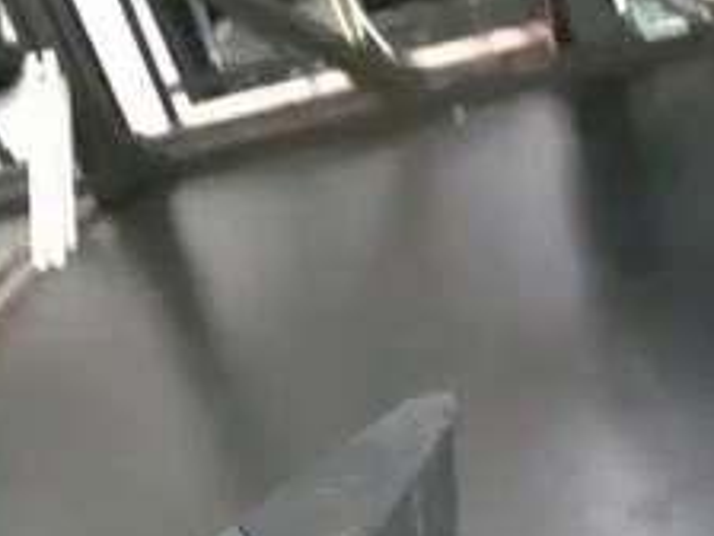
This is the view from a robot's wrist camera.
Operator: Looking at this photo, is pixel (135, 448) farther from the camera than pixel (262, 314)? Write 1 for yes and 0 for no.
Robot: 0
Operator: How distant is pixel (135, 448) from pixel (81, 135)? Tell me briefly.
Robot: Around 380 mm, point to point.
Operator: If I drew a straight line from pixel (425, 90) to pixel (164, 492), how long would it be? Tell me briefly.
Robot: It's about 408 mm.
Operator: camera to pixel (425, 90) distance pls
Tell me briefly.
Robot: It's 759 mm away.
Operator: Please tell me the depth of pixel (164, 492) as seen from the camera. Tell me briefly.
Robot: The depth is 437 mm.
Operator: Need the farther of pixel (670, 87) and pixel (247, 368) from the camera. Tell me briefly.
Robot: Pixel (670, 87) is the farther one.
